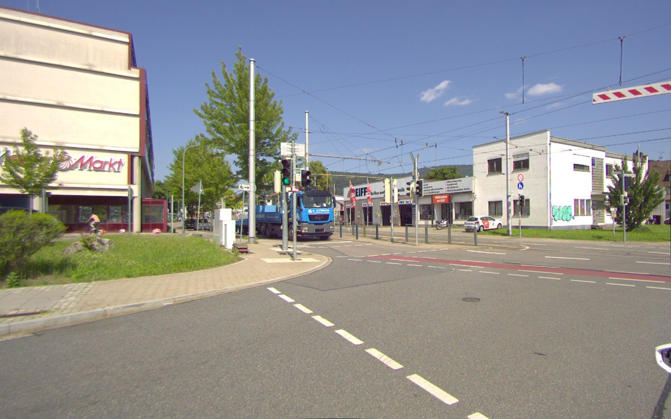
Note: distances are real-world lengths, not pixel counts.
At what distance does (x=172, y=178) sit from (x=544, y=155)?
145 feet

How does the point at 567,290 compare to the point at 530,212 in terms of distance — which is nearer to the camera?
the point at 567,290

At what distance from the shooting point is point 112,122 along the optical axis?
32629mm

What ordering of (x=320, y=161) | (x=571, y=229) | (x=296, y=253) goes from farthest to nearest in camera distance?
(x=320, y=161) → (x=571, y=229) → (x=296, y=253)

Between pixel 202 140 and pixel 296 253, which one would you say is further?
pixel 202 140

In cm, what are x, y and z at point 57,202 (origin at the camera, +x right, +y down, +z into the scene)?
(-2675, -89, 3282)

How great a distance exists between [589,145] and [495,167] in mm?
8892

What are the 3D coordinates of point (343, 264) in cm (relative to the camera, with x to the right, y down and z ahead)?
(15, 147, 1014)

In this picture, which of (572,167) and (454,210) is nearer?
(572,167)

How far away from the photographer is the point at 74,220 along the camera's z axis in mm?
33061

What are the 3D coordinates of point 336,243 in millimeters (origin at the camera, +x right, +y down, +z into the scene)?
(-71, 1563, 18034)

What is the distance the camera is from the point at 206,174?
1331 inches

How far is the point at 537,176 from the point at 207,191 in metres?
32.1

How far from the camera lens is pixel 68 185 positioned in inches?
1221

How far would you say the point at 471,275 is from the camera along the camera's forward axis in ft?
28.1

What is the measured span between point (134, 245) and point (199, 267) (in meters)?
3.61

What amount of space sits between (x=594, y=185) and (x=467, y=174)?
1254 cm

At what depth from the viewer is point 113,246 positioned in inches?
376

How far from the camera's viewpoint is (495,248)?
15103mm

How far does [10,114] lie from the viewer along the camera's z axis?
1152 inches

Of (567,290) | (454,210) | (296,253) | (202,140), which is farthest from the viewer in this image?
(454,210)

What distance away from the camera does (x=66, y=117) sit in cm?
3106

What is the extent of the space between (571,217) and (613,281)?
30.1 meters
